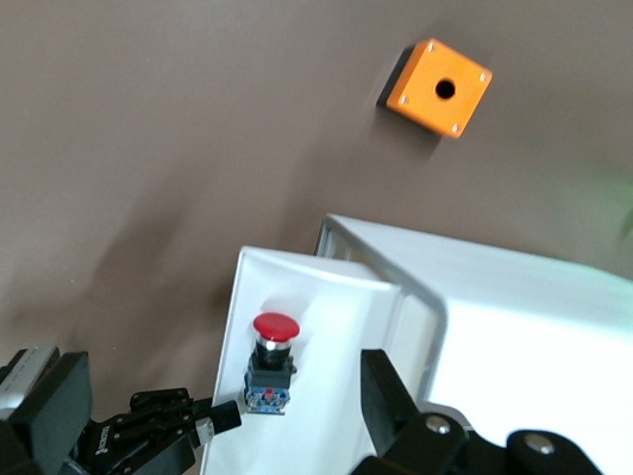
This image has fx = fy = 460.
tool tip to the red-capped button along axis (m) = 0.198
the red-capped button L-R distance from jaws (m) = 0.028 right
